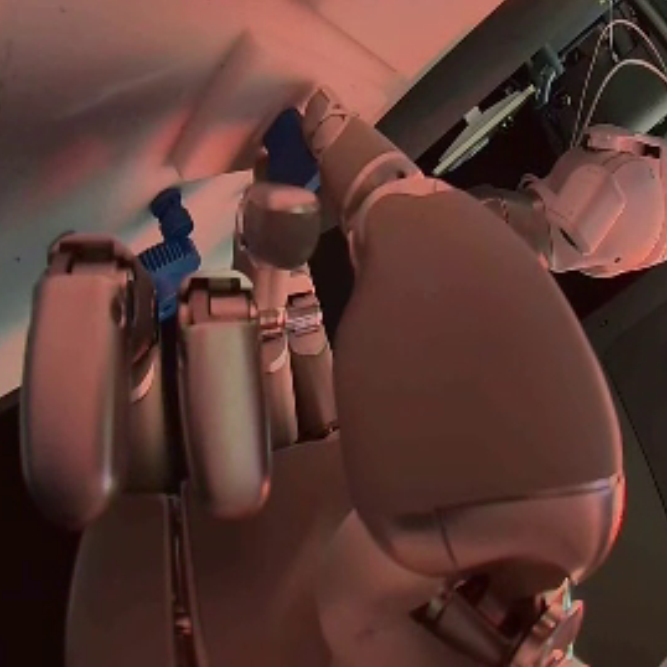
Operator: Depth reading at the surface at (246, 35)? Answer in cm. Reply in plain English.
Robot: Depth: 7.7 cm.
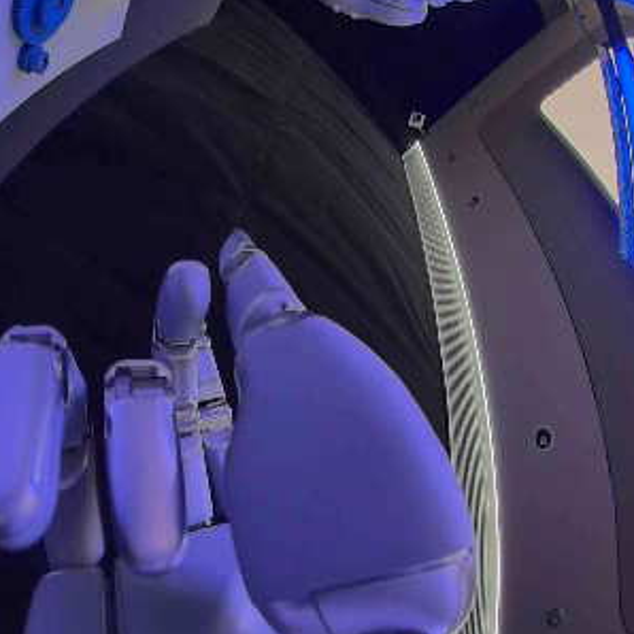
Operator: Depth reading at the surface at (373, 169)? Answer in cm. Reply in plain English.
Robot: Depth: 195.7 cm.
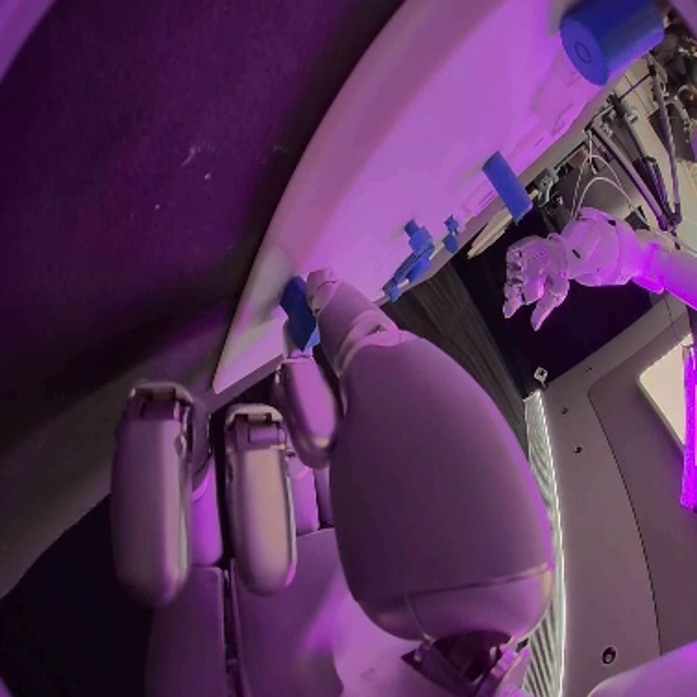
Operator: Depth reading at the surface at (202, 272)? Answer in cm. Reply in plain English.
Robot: Depth: 8.1 cm.
